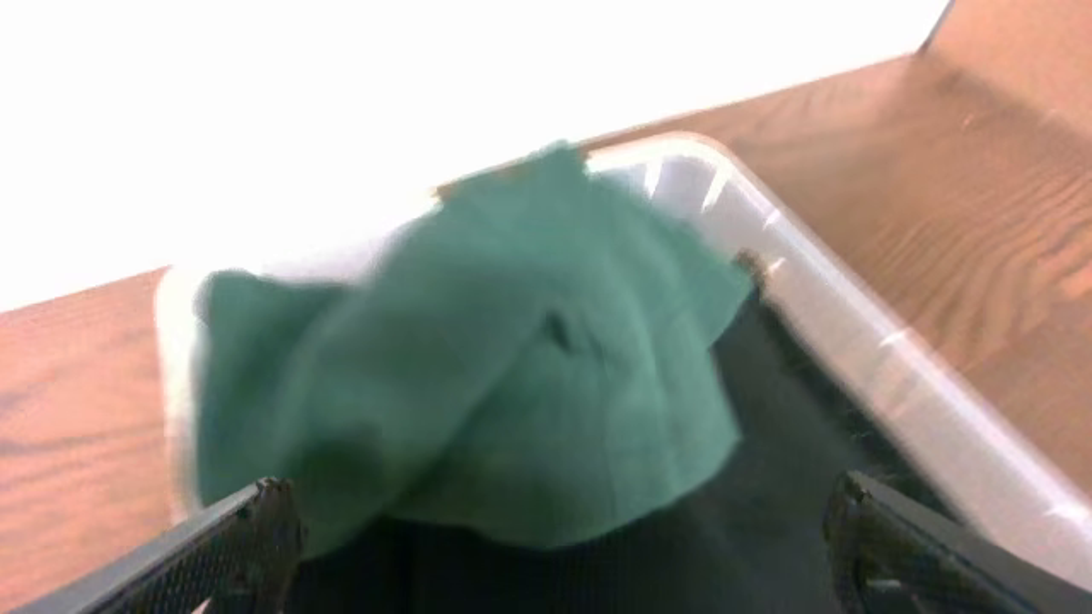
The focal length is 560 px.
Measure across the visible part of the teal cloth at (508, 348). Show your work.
True size: about 17.5 cm
Opposite edges: (207, 358), (710, 343)
Size in the image = sqrt((710 - 207)^2 + (358 - 343)^2) = 503 px
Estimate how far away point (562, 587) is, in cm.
17.2
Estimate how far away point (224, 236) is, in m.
0.418
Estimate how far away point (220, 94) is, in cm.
34.7
